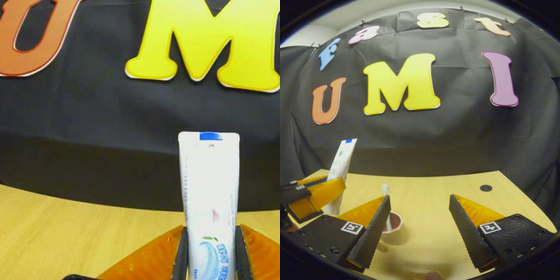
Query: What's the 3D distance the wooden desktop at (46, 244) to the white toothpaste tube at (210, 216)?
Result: Just about 39.9 centimetres.
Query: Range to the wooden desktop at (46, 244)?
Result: 38.4 centimetres, roughly.
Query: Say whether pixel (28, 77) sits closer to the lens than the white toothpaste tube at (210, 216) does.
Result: no
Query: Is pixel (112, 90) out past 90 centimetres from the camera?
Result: no
